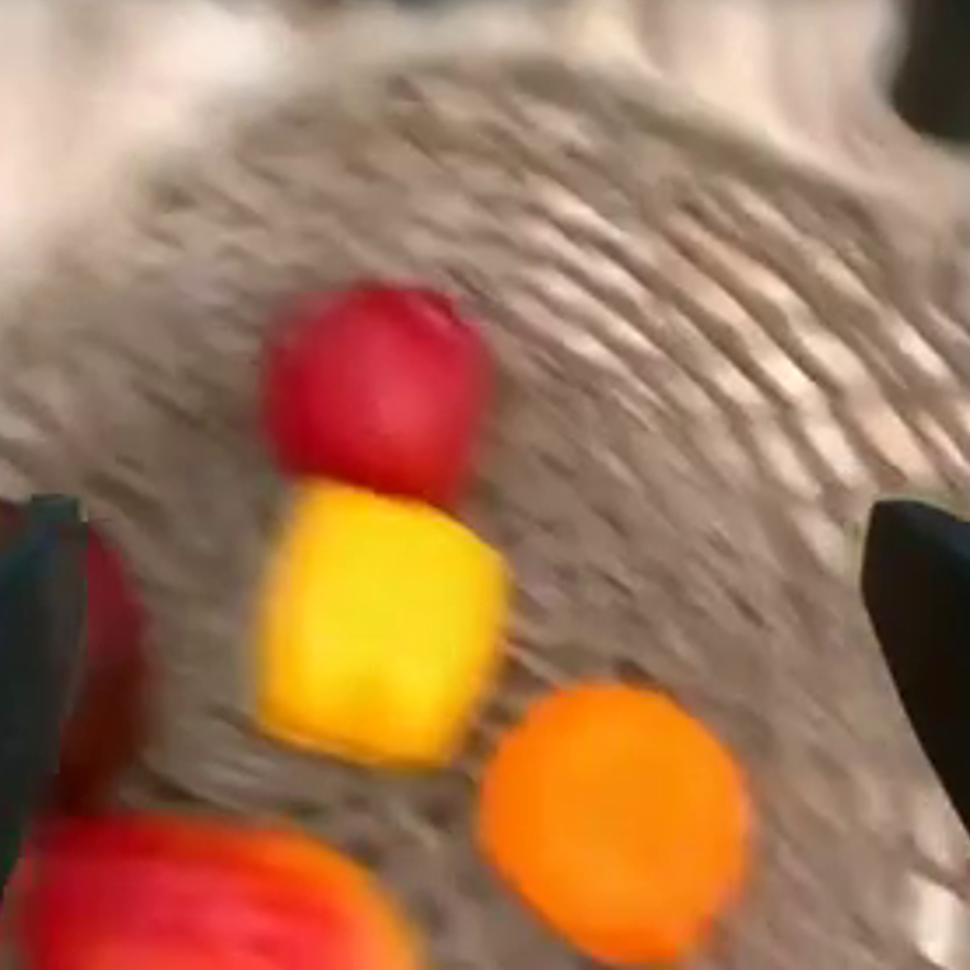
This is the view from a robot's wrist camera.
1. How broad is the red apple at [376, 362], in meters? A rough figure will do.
0.07m
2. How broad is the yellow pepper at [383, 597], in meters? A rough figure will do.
0.07m
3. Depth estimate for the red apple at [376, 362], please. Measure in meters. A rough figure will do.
0.36m
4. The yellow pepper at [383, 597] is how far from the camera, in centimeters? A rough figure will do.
33cm
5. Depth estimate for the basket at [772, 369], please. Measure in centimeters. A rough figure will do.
34cm
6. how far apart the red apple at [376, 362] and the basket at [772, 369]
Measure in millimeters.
121mm
